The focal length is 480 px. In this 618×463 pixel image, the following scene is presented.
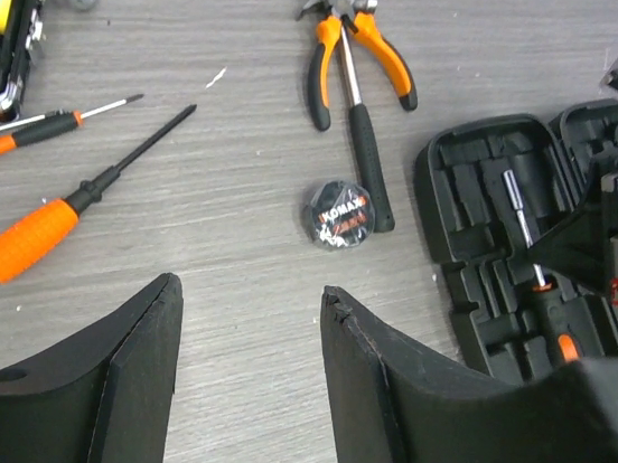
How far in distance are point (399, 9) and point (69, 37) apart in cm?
29.2

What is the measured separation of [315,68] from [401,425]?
360 mm

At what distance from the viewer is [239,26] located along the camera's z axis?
39.2 centimetres

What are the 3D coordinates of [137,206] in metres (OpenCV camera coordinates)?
(-0.122, -0.018, 0.332)

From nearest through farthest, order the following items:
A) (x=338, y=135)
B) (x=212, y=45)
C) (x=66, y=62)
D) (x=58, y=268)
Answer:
(x=58, y=268)
(x=66, y=62)
(x=212, y=45)
(x=338, y=135)

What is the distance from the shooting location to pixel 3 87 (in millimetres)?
280

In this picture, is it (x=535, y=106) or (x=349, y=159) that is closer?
(x=349, y=159)

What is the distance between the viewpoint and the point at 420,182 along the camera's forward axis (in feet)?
1.33

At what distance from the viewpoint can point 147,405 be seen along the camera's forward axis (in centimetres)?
9.9

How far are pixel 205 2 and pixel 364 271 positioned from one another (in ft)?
0.83

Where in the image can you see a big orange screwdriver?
(26, 239)

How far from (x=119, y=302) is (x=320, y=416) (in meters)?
0.17

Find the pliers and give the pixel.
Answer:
(391, 66)

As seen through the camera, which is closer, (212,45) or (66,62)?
(66,62)

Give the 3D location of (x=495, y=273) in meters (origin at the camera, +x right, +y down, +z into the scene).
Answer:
(0.149, 0.034, 0.407)

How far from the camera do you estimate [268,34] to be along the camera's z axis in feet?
1.31

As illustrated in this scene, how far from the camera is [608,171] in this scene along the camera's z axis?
32.6 cm

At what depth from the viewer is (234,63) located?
1.259ft

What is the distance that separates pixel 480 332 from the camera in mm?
398
